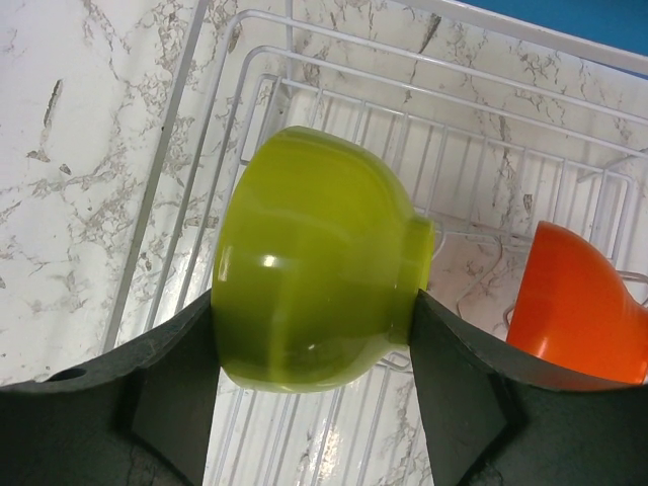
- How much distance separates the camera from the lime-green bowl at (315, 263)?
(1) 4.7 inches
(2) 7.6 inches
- (1) 4.7 inches
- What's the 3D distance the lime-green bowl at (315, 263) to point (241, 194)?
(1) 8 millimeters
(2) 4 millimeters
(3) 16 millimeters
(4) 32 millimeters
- (4) 32 millimeters
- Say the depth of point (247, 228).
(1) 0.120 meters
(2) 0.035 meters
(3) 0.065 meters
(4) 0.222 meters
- (1) 0.120 meters
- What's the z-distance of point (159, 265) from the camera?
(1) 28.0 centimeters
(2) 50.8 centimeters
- (1) 28.0 centimeters
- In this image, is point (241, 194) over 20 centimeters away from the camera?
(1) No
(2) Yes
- (1) No
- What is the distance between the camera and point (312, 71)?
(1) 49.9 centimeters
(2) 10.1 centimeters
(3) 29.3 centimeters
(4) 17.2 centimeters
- (3) 29.3 centimeters
